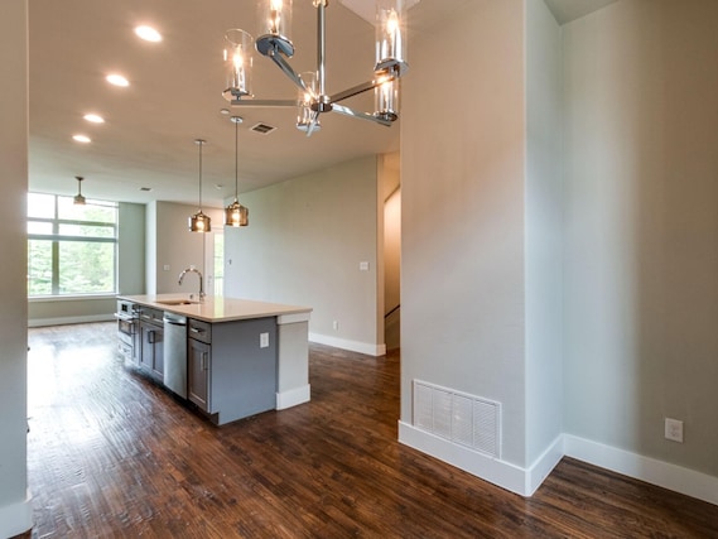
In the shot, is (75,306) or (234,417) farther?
(75,306)

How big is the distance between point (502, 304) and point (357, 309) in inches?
135

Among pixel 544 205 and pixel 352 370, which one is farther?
pixel 352 370

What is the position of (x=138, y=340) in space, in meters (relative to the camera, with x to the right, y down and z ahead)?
(-2.56, 0.82, 4.26)

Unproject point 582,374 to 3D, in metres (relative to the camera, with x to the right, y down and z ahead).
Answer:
(1.43, 0.67, 2.30)

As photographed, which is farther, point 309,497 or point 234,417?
point 234,417

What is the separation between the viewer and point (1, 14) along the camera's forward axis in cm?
166

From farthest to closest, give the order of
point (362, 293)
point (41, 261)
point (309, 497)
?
point (41, 261) > point (362, 293) > point (309, 497)

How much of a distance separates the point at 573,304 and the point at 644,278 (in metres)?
0.40

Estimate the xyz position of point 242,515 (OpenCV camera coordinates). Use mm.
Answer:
(-586, 1246, 1848)

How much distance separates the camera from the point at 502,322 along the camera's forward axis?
205 cm

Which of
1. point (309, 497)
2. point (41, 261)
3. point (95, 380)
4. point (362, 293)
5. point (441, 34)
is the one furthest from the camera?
point (41, 261)

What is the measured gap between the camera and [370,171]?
17.2 feet

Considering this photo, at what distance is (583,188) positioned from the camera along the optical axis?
2.28 m

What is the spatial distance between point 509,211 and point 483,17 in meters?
1.17

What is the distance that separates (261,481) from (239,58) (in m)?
2.25

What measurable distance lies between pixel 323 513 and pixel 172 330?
2.33m

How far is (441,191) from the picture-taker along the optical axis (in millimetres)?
2347

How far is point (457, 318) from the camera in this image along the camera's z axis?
2262 millimetres

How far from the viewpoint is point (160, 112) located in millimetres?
3738

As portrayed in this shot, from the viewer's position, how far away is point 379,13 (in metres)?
1.42

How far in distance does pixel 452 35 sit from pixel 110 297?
9.32 metres

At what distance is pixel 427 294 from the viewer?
2.43 m
